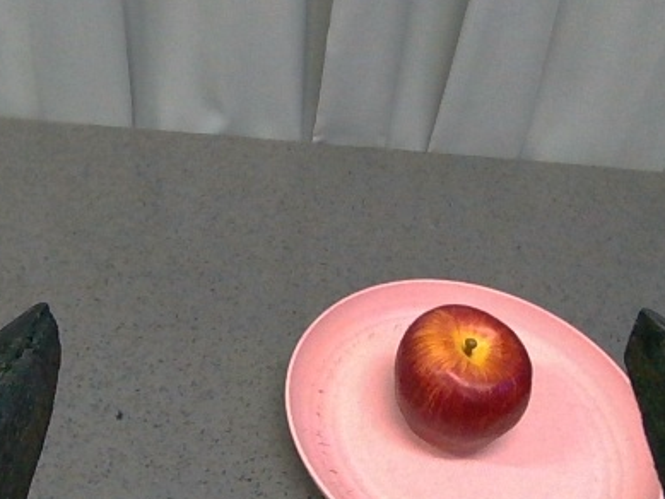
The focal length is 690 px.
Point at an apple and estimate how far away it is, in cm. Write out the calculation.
Position in the image: (464, 366)
Edge pixels: (423, 313), (496, 436)
Size in pixels = √((496 - 423)² + (436 - 313)²) = 143 px
Physical size ≈ 7.9 cm
Depth = focal length × physical size / size in pixels = 690 × 7.9 / 143 = 38.1 cm
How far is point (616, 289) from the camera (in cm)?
56.4
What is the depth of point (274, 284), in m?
0.545
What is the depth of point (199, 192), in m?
0.654
